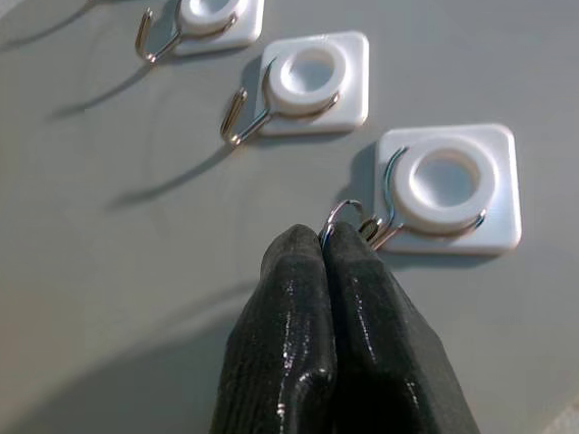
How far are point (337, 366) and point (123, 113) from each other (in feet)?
0.473

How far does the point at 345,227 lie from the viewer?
0.095m

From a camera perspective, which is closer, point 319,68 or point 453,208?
point 453,208

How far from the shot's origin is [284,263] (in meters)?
0.072

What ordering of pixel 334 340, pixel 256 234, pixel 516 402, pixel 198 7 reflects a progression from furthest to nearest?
pixel 198 7, pixel 256 234, pixel 516 402, pixel 334 340

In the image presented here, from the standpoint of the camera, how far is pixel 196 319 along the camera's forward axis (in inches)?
5.11

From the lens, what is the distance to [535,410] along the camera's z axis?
102mm

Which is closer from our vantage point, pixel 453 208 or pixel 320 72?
pixel 453 208

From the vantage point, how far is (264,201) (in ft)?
0.447

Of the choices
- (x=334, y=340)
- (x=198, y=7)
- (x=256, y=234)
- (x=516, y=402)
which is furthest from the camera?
(x=198, y=7)

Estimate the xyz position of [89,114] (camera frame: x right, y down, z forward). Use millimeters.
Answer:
(-85, -43, 171)

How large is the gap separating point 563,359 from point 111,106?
0.580 ft

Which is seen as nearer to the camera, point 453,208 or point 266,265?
point 266,265

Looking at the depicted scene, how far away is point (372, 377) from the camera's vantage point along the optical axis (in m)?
0.057

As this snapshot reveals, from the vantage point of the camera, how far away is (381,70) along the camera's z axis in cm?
14.0

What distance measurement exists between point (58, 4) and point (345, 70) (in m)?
0.159

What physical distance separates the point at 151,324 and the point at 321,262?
0.081m

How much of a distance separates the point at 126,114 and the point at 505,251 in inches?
5.70

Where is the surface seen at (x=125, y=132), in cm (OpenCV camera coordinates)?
(-6.6, -3.4, 16.3)

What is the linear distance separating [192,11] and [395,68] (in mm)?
91

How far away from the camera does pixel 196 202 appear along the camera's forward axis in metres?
0.144

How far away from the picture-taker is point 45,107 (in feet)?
0.591

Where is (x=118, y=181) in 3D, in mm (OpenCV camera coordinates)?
(-66, -13, 156)
